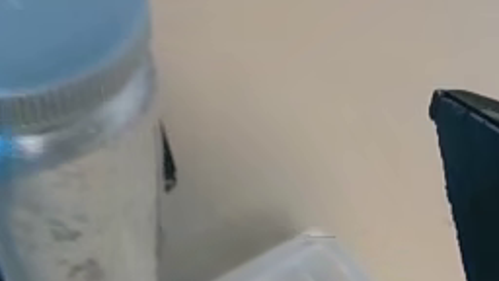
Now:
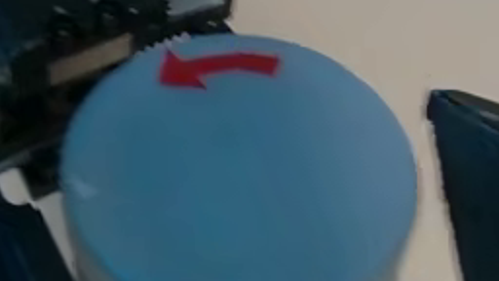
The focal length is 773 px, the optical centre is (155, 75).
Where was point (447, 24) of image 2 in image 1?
out of view
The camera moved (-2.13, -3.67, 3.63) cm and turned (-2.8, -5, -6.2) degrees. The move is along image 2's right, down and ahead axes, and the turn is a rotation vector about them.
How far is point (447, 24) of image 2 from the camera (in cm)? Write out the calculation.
Match in image 1: out of view, so can't triangulate
Depth ≈ 38.8 cm
